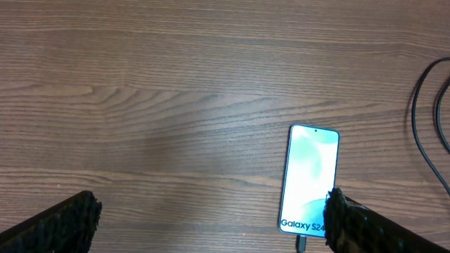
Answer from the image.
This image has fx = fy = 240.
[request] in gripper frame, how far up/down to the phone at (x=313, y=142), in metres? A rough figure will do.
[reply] 0.12 meters down
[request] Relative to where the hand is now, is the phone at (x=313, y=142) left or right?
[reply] right
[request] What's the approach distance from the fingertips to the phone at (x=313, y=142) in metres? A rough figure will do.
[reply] around 0.24 meters
